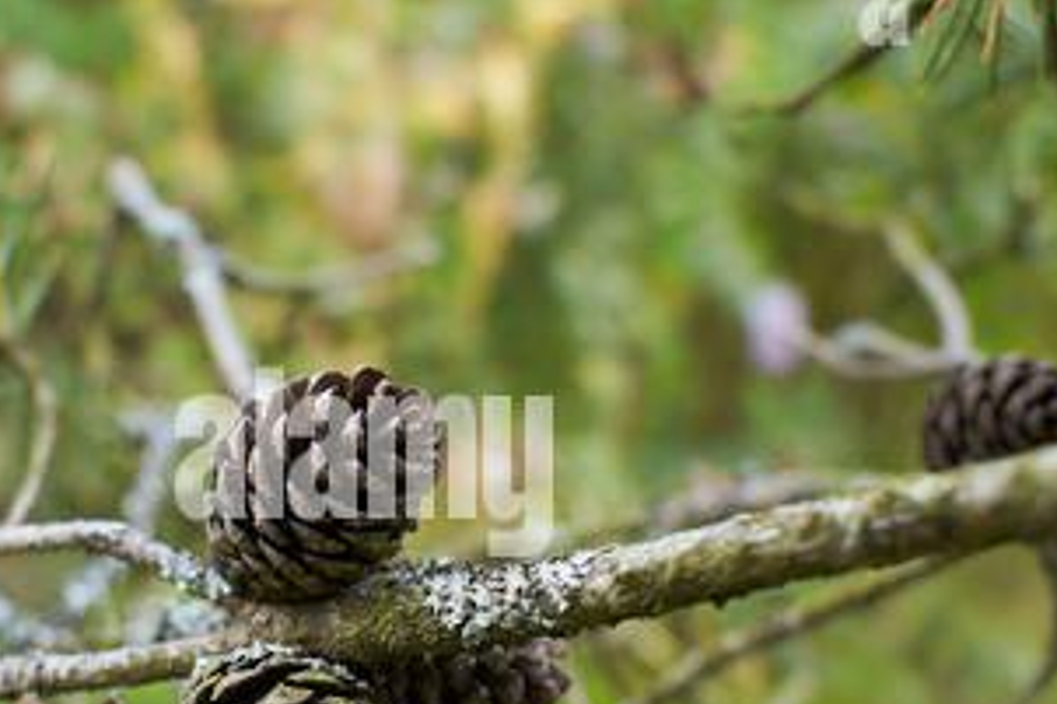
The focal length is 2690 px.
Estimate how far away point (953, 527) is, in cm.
36.4
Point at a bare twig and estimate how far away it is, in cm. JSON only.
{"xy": [691, 688], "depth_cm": 54.7}
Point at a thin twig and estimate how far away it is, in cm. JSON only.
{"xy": [12, 677], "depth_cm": 44.6}
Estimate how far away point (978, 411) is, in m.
0.493
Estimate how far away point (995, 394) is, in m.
0.491
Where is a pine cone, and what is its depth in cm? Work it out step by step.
Location: (320, 485)
Edge pixels: (229, 579), (414, 390)
Apparent span = sqrt((414 - 229)^2 + (579 - 390)^2) = 264 px
Real span ≈ 4.1 cm
Distance = focal length * real span / apparent span = 2690 * 4.1 / 264 = 41.8 cm
